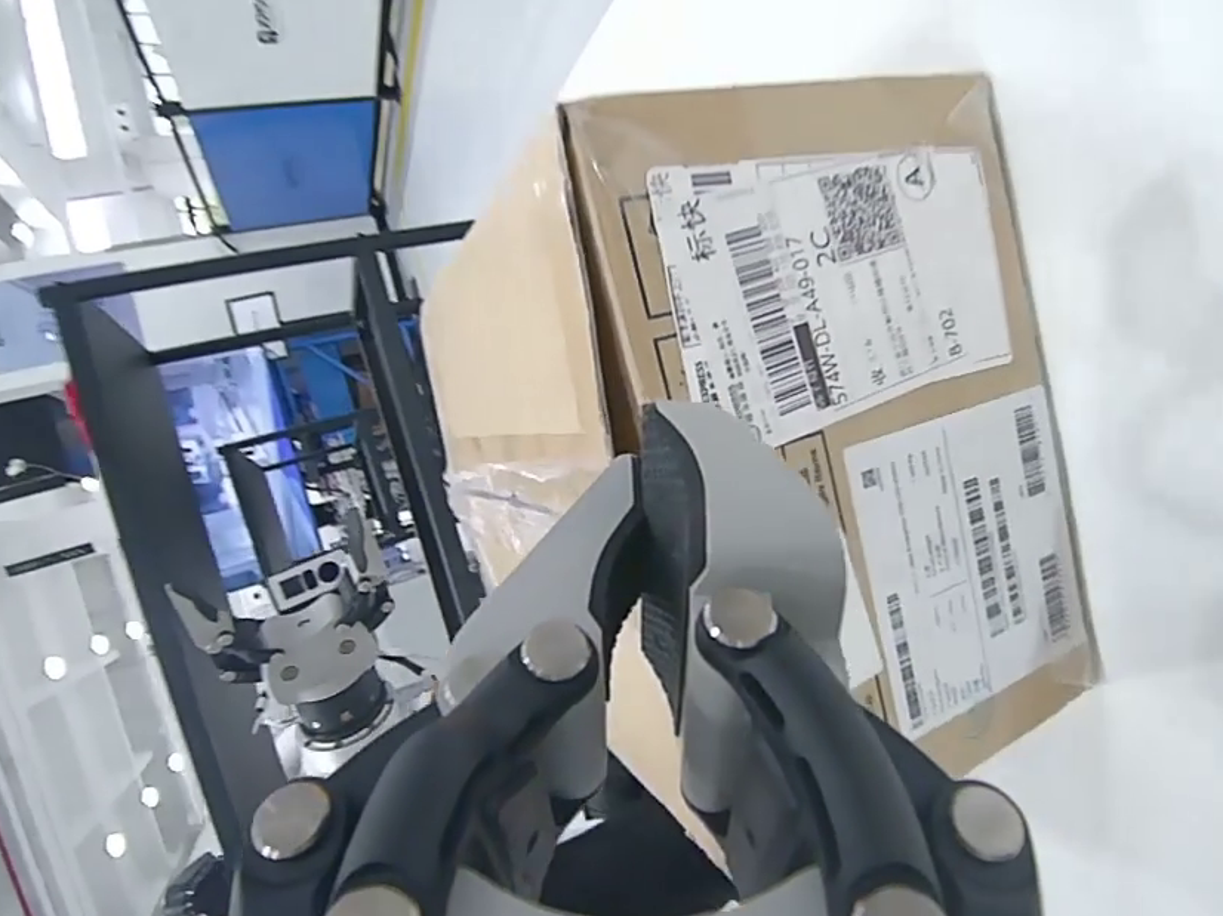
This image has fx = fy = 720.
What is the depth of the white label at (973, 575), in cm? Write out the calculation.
Real size ≈ 9.8 cm
Edges: (942, 417), (997, 693)
Apparent size = √((997 − 942)² + (693 − 417)²) = 281 px
Distance = focal length × real size / apparent size = 720 × 9.8 / 281 = 25.1 cm
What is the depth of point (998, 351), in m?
0.247
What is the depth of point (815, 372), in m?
0.216
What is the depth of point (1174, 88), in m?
0.199
